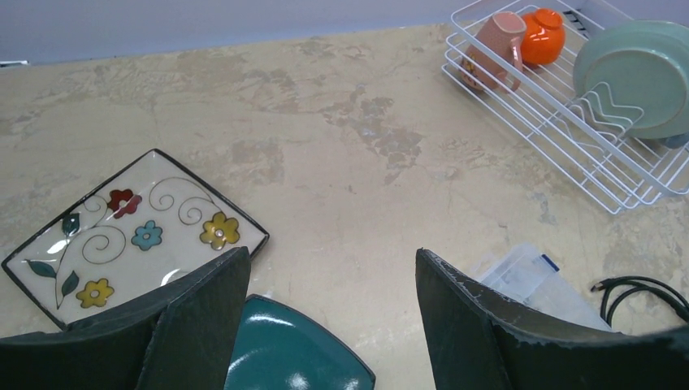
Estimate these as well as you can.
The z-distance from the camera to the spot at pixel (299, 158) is 52.1 centimeters.
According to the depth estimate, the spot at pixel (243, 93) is 56.7 centimeters from the camera.
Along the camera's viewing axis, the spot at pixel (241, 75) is 58.6 centimeters out.
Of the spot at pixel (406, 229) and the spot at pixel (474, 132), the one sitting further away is the spot at pixel (474, 132).
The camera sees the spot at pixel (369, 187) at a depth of 51.3 centimeters.
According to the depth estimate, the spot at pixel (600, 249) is 51.2 centimeters from the camera.
